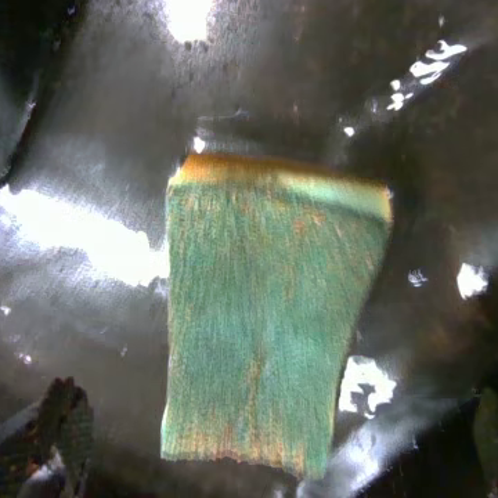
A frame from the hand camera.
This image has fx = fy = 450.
### Is the pointing axis of your fingers within 4 cm of the green sponge seen at (277, 233)?
yes

### How far forward of the tool tip is the green sponge seen at (277, 233), along the tool axis?
3.0 cm

